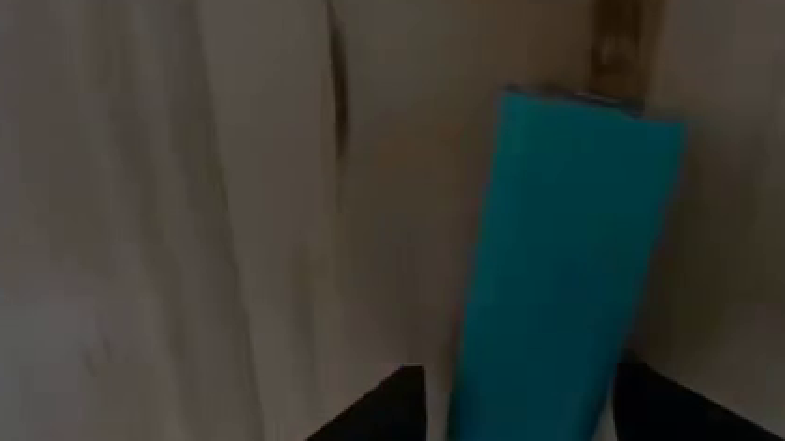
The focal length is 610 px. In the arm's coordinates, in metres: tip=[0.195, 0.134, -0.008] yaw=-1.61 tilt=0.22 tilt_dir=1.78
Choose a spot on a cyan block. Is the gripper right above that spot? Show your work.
Cyan block: at (561, 299)
Where the gripper would land: (527, 391)
Offset right in the picture: about 0.006 m
Offset up in the picture: about 0.026 m
Picture right, in the arm's axes = (cos(yaw), sin(yaw)) = (cos(-1.61), sin(-1.61)) = (-0.039, -0.999)
Picture up, in the arm's axes = (-sin(yaw), cos(yaw)) = (0.999, -0.039)
Move = offset right * picture right + offset up * picture up = 0.006 * (-0.039, -0.999) + 0.026 * (0.999, -0.039) = (0.026, -0.007) m
New position = tip + move = (0.195, 0.134) + (0.026, -0.007) = (0.221, 0.127) m
Length of the move = sqrt(0.026^2 + (-0.007)^2) = 0.027 m
Lined up (within 0.02 m)? 0.027 >= 0.02, so no
